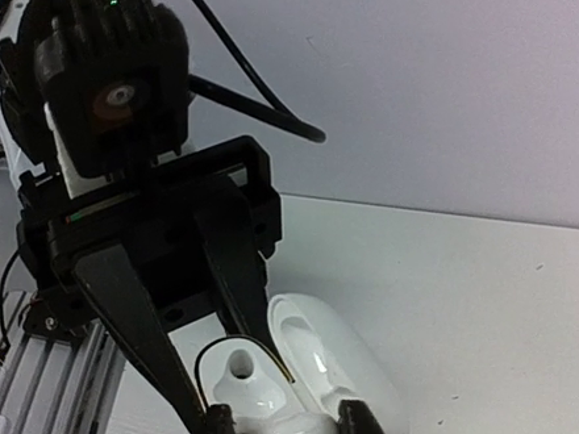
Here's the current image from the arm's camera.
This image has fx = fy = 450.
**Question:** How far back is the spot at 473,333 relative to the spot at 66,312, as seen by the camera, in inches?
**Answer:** 13.1 inches

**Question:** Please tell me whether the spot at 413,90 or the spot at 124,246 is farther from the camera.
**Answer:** the spot at 413,90

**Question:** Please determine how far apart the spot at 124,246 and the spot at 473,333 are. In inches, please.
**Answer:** 18.0 inches

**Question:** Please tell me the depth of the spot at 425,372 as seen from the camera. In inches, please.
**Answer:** 17.8 inches

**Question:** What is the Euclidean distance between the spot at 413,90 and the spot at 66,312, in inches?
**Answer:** 18.4 inches

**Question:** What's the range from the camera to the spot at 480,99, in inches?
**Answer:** 20.3 inches

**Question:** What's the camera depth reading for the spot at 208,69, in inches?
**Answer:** 20.2 inches

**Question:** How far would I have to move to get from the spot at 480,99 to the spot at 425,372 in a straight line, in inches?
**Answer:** 13.1 inches

